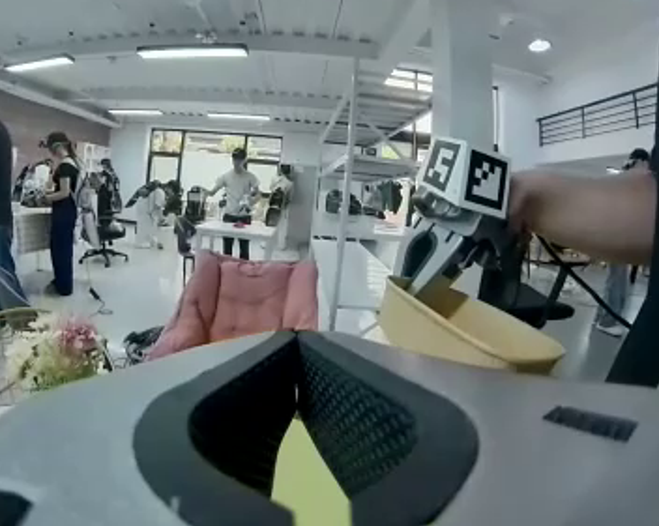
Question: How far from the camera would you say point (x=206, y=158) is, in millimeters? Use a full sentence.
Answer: The camera is separated from point (x=206, y=158) by 4190 mm.

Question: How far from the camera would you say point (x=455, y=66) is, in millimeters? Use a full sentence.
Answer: The camera is separated from point (x=455, y=66) by 1137 mm.

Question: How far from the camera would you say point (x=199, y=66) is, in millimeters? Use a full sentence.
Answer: The camera is separated from point (x=199, y=66) by 3008 mm.

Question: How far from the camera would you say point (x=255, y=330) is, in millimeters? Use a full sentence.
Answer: The camera is separated from point (x=255, y=330) by 1420 mm.

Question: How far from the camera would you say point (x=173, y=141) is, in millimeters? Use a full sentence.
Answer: The camera is separated from point (x=173, y=141) by 4023 mm.

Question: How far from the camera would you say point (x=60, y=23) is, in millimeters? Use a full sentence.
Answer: The camera is separated from point (x=60, y=23) by 1526 mm.

